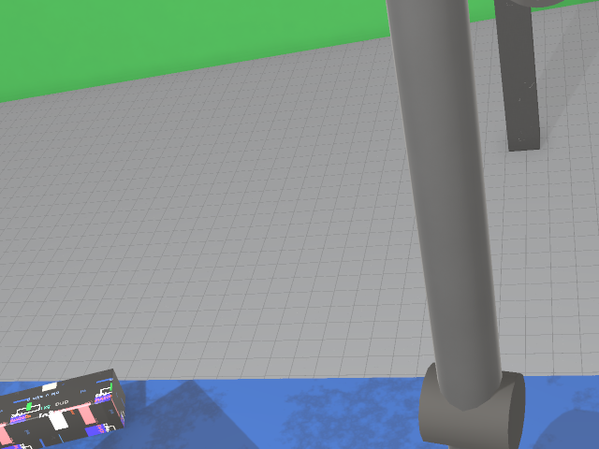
1. Which one is deeper in the image, point column 43, row 429 or point column 580, row 159? Reply in plain English.
I think point column 580, row 159.
2. Tell me the distance from the camera to point column 0, row 438. Reply in plain English.
Approximately 916 mm.
3. What's the range from the camera to point column 405, row 408? Reply in plain English.
About 875 mm.
